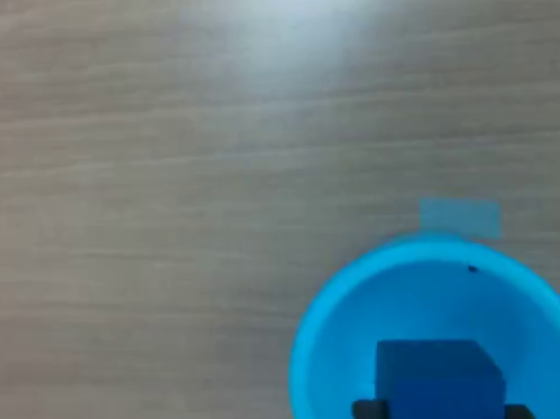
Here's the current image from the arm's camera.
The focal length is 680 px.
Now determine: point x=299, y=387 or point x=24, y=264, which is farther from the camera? point x=24, y=264
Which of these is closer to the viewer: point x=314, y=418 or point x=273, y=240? point x=314, y=418
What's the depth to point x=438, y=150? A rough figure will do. 29 centimeters
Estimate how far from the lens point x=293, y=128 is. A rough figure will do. 30 centimeters
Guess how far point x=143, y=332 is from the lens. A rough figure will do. 32 centimeters
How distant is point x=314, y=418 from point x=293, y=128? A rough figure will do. 12 centimeters
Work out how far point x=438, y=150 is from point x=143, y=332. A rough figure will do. 16 centimeters
